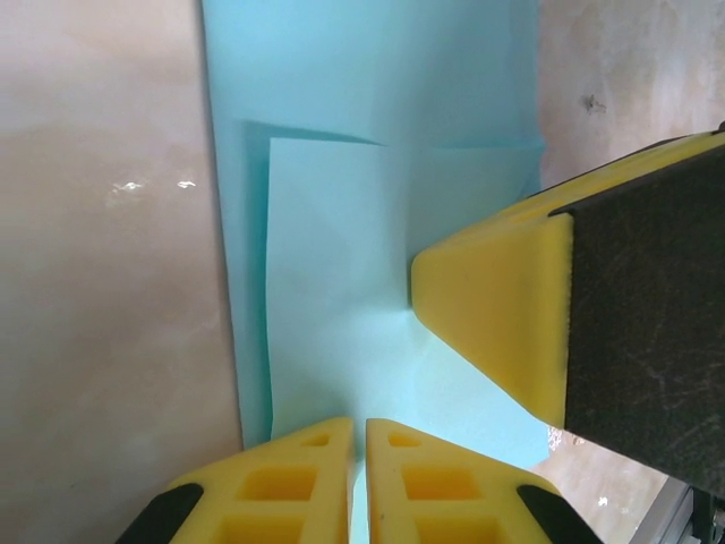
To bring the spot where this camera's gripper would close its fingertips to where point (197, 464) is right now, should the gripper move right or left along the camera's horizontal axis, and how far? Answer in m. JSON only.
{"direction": "left", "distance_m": 0.028}

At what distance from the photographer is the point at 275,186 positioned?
3.08 inches

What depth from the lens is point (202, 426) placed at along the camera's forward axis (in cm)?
7.5

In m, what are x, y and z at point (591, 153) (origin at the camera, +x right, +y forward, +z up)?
(0.080, 0.149, 0.041)

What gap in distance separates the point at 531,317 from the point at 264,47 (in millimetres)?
61

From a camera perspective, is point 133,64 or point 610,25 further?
point 610,25

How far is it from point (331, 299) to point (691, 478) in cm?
6.2

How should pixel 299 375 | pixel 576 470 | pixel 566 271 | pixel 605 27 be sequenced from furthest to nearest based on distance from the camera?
pixel 576 470 > pixel 605 27 > pixel 299 375 > pixel 566 271

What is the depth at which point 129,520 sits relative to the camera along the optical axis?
0.228ft

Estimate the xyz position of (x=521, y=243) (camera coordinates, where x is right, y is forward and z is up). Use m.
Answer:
(0.025, 0.066, 0.005)

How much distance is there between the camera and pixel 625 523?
8.64 inches

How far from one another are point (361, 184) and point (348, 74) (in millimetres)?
21

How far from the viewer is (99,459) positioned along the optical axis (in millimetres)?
66

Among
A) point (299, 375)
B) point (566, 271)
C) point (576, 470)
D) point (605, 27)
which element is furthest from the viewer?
point (576, 470)

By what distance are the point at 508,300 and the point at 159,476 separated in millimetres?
63

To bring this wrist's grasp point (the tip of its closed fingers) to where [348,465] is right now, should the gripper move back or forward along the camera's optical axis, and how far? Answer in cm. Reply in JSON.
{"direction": "back", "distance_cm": 2.0}

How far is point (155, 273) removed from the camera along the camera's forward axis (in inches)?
2.66

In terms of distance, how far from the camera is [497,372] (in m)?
0.075

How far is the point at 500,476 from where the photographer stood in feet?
0.215

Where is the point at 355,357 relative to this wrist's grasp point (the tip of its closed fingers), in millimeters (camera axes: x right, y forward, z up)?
(-1, 1, 17)

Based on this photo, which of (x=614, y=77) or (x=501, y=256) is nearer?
(x=501, y=256)

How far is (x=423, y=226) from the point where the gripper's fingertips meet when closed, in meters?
0.049

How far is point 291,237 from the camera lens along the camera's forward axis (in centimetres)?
8.1

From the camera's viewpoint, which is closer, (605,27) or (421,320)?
(421,320)

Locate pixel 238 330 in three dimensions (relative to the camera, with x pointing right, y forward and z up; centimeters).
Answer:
(-2.0, 7.7, -0.9)

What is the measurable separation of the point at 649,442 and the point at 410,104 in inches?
2.94

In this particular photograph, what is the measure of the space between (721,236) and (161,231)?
73 mm
